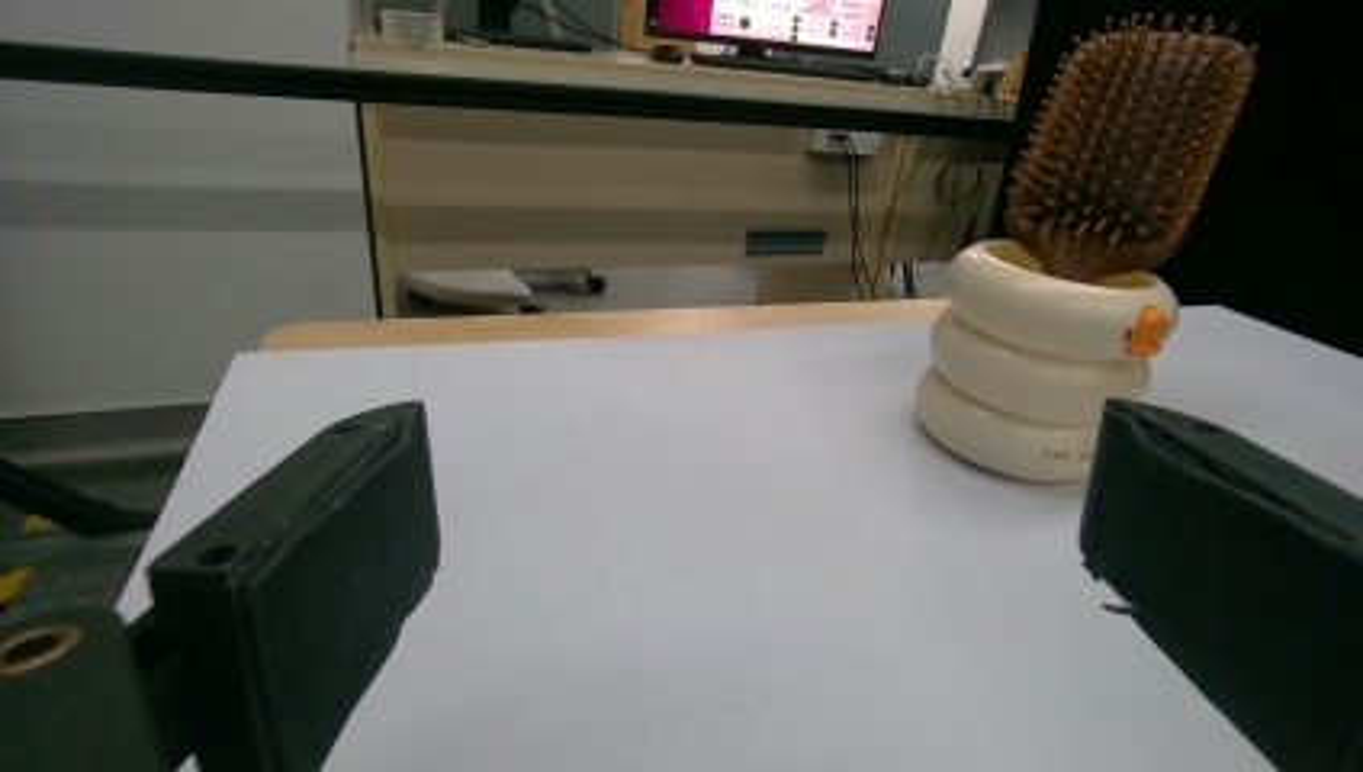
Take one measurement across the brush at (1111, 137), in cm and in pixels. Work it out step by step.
True size ≈ 8.4 cm
Edges: (1043, 108), (1209, 179)
Size in pixels = √((1209 - 1043)² + (179 - 108)²) = 181 px
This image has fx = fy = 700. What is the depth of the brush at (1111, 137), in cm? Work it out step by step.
Depth = focal length · true size / size in pixels = 700 · 8.4 / 181 = 32.5 cm
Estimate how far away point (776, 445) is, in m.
0.35
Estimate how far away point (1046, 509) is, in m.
0.32
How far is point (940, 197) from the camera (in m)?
1.74
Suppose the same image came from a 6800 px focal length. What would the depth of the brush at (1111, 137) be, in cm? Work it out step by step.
Depth = focal length · true size / size in pixels = 6800 · 8.4 / 181 = 315.6 cm
